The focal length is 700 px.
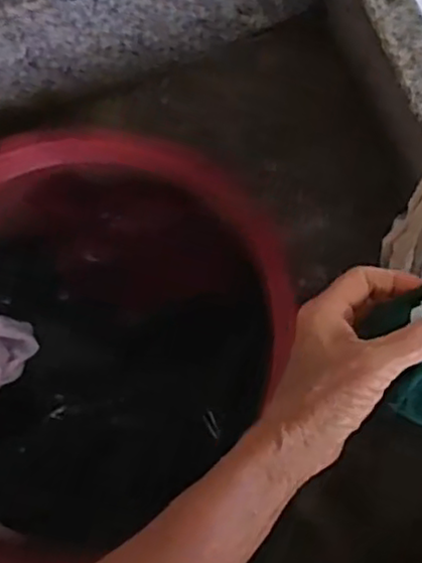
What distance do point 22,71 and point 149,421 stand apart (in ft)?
1.229

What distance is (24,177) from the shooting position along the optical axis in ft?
2.183

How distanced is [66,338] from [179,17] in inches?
13.20

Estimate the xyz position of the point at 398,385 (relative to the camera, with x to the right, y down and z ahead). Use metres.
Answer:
(0.102, 0.056, 0.367)

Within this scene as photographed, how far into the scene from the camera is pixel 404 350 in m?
0.350

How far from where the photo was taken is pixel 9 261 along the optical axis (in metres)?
0.660

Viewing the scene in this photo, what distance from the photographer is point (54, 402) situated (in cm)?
61.4

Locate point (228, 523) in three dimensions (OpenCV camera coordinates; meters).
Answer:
(0.010, 0.116, 0.340)

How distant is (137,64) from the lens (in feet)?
2.512

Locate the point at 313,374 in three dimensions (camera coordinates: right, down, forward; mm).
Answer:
(54, 48, 358)

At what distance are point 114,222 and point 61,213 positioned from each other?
0.049 metres

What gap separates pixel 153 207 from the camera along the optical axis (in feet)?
2.073

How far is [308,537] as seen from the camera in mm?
659

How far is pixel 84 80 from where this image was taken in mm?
763

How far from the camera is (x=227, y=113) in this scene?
767 mm
